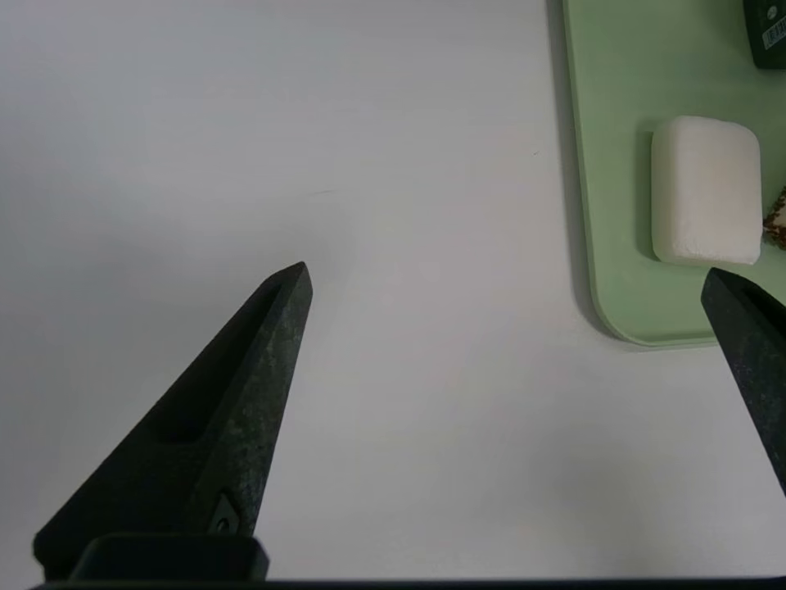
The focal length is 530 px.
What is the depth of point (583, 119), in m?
0.317
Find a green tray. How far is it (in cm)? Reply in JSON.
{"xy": [659, 58], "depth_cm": 33.6}
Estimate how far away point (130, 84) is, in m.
0.267
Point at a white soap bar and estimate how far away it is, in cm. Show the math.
Position in the image: (706, 211)
Opposite edges: (706, 118), (706, 265)
Apparent span = 265 - 118 = 147 px
Physical span: about 8.6 cm
Distance from the camera = focal length * physical span / apparent span = 530 * 8.6 / 147 = 31.0 cm
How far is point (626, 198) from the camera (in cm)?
31.7
